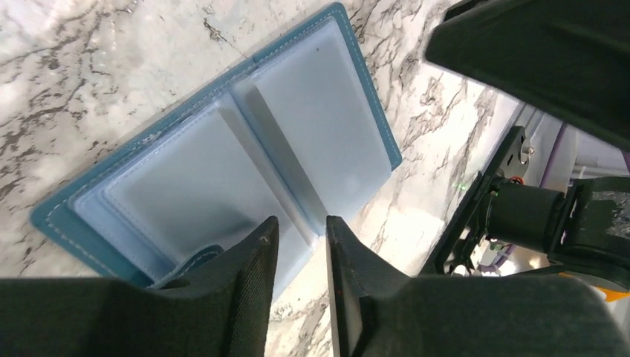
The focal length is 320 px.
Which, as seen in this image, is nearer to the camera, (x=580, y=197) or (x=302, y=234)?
(x=302, y=234)

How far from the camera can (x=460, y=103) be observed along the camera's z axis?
27.6 cm

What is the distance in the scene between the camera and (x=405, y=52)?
8.49 inches

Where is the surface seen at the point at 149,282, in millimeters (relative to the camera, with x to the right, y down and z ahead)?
(-66, 39, 126)

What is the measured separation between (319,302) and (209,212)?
0.11 meters

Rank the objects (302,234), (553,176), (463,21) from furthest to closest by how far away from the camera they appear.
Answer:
(553,176)
(302,234)
(463,21)

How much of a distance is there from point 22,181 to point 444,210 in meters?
0.29

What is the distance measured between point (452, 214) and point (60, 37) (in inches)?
11.98

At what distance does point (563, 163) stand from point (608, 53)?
0.52 meters

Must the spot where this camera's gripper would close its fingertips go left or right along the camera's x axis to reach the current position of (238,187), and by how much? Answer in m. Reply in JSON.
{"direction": "left", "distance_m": 0.027}

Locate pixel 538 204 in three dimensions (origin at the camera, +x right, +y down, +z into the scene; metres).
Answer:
(0.204, 0.020, 0.296)

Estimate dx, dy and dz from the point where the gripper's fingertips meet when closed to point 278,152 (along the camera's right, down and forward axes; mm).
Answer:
(-11, -33, 5)

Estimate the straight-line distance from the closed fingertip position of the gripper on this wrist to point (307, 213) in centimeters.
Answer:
2.6

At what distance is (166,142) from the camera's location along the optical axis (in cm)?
12.0

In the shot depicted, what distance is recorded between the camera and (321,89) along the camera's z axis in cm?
16.2

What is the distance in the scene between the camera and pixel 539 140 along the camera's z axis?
1.403 ft

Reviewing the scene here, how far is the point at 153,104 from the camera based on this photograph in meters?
0.12

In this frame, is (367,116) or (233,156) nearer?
(233,156)

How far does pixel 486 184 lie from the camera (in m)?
0.33

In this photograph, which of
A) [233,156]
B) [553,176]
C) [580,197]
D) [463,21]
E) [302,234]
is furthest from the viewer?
[553,176]

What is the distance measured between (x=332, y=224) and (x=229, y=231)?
4.7 cm

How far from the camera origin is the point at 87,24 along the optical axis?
10.6 centimetres

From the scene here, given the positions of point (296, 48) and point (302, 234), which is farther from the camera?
point (302, 234)

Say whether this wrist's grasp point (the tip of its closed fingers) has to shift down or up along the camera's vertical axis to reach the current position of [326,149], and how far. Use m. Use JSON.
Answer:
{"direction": "up", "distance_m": 0.036}

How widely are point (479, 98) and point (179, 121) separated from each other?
0.894 feet

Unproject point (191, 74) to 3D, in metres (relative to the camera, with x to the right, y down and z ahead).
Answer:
(-0.051, -0.044, 0.130)

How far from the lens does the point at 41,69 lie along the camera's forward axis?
0.10 m
